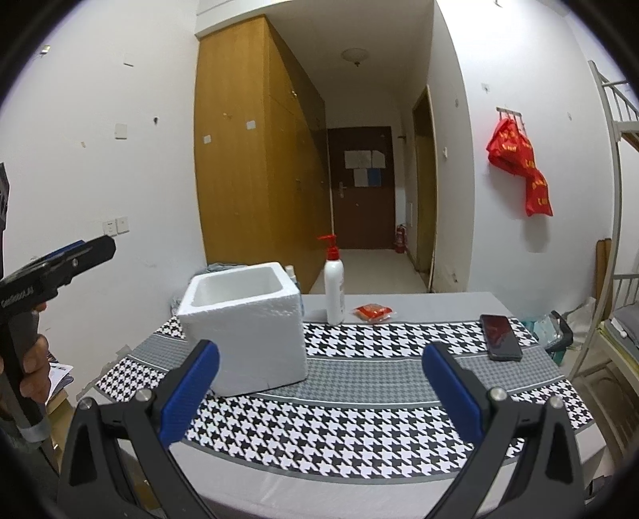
I want to know how far the surface at 425,442 is from the camera. I need it in m.
roughly 0.241 m
Calculate the distance from the surface at 425,442 to the surface at 487,311. I need it in m.
roughly 0.429 m
Give an estimate of the distance between the surface at 311,436 and the surface at 217,296. I need it in m.
roughly 0.310 m
Estimate the depth separation of the surface at 215,172 relative to the surface at 217,296. I need it in m.
roughly 1.080 m
Give me the range from the camera to the surface at 487,311. I need it in m.
roughly 0.524 m
Compute the norm of the vector from the surface at 169,117 to the surface at 349,291. I need it in m.
roughly 2.292 m
Depth order question: does the surface at 311,436 come after the surface at 169,117 going away from the camera?
nope
I need to know: is the surface at 349,291 over 3 m from the camera?
nope
